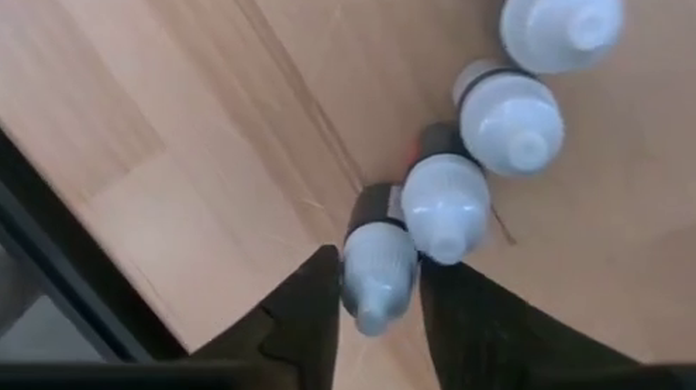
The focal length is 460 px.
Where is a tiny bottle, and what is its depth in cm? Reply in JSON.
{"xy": [510, 117], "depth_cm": 7.5}
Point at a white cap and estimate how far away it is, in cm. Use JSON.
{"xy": [564, 10], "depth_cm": 6.7}
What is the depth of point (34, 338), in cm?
17.0
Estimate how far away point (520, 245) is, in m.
0.13
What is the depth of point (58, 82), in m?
0.13
